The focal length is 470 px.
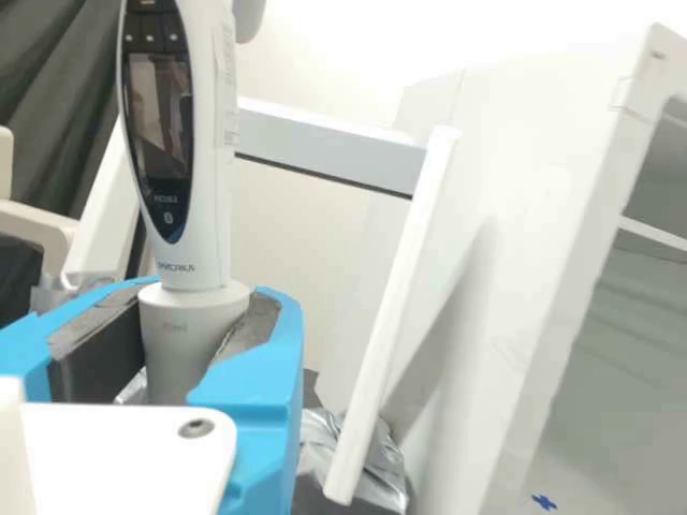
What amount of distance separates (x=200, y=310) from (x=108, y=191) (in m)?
0.343

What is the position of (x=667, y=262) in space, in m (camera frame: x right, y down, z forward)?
(0.364, 0.006, 0.540)

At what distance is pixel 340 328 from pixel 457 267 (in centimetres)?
25.7

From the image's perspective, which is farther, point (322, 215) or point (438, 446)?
point (322, 215)

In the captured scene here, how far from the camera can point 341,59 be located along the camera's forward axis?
115.4 centimetres

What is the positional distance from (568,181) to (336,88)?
0.935m

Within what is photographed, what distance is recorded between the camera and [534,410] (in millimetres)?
337

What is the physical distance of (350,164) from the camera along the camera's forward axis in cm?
37.5

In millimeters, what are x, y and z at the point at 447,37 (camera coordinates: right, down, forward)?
(230, -514, 1098)

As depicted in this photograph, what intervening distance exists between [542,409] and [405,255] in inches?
5.81

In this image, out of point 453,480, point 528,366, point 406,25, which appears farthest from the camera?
point 406,25

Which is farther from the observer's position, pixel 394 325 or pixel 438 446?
pixel 438 446

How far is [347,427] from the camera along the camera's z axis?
0.338 m

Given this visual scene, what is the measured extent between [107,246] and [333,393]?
33.5 centimetres

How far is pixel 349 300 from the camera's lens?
2.085ft

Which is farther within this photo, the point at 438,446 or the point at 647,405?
the point at 647,405

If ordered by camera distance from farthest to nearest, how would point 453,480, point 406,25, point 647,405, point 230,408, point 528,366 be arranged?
point 406,25 → point 647,405 → point 453,480 → point 528,366 → point 230,408

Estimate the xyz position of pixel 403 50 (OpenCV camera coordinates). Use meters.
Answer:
(0.131, -0.494, 1.125)

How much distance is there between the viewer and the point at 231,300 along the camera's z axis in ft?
0.374

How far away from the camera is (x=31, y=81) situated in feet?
3.321

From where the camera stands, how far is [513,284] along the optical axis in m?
0.354

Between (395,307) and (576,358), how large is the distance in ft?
1.291

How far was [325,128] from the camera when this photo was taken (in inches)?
14.95
